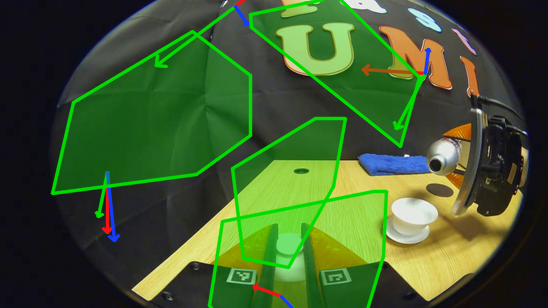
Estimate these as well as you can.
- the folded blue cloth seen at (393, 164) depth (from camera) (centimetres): 44.8
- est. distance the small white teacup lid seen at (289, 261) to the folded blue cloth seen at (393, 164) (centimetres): 54.5
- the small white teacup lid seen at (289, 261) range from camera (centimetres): 8.9
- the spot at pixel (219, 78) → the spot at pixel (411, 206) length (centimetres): 77.7
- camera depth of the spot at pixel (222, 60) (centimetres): 57.3
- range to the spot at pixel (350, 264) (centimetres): 6.5
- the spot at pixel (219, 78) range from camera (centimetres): 60.1
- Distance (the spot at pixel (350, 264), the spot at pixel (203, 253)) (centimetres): 21.2
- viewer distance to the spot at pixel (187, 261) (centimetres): 15.4
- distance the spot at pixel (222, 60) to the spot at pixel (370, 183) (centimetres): 78.6
